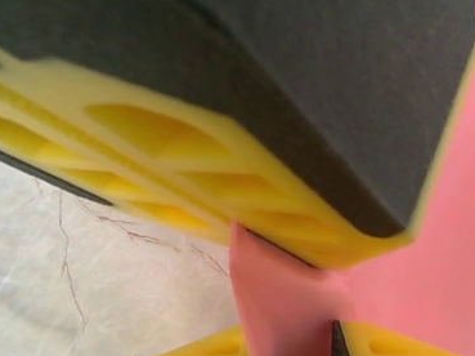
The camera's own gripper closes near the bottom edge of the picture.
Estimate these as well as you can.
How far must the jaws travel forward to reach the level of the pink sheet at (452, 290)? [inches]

1.6 in

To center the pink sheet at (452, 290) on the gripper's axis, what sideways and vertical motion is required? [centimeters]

right: 4.0 cm, down: 2.1 cm

